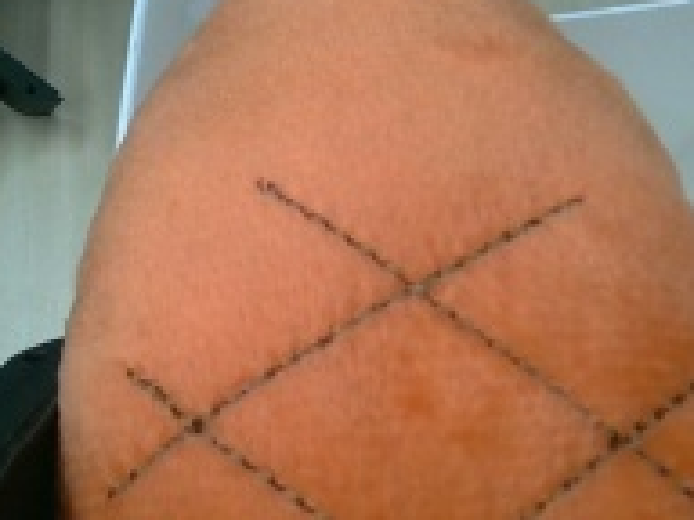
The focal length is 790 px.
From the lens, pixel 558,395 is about 6 cm away.
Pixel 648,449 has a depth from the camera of 7 cm.
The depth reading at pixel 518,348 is 6 cm.
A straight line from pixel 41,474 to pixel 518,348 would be 5 cm long.
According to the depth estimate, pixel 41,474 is 7 cm from the camera.
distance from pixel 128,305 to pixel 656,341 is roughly 5 cm
